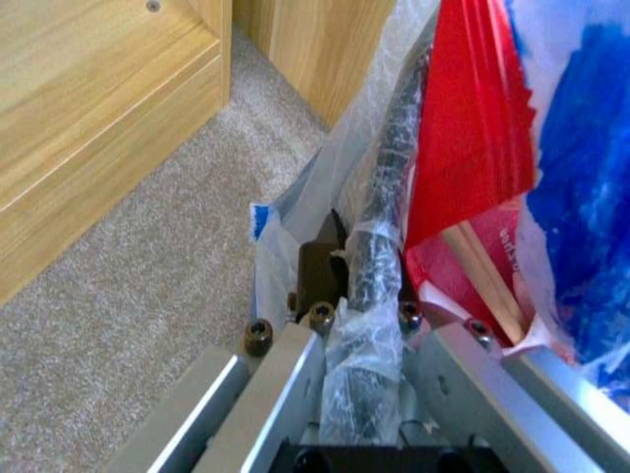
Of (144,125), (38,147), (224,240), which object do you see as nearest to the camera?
(38,147)

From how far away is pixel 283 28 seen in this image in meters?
0.45

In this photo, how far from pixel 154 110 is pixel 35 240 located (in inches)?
5.76

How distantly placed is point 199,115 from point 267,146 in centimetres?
9.3

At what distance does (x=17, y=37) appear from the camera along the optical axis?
302mm

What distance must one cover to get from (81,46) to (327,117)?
0.30m

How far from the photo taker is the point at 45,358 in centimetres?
31.2

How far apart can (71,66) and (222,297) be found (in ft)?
0.75

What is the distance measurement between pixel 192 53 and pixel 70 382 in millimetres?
283

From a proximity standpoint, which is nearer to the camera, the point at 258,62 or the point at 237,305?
the point at 237,305

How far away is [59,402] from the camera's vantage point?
30.6cm

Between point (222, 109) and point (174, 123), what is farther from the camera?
point (222, 109)

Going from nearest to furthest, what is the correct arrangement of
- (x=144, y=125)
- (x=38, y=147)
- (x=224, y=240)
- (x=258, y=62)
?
(x=38, y=147)
(x=144, y=125)
(x=224, y=240)
(x=258, y=62)

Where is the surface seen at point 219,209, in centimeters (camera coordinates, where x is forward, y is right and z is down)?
(40.3, -11.7, -3.1)

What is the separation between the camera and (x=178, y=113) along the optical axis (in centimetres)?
37.7

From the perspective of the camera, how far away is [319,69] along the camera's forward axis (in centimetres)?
44.8

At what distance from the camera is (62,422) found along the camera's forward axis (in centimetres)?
30.2

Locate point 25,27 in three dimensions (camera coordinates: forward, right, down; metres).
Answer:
(0.307, -0.278, -0.156)

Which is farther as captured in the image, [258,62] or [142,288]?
[258,62]

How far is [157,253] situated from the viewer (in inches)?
14.51

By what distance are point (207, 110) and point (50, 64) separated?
164 millimetres

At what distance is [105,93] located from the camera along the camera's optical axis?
308 mm

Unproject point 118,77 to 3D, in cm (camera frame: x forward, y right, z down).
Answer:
(31.7, -19.4, -12.4)
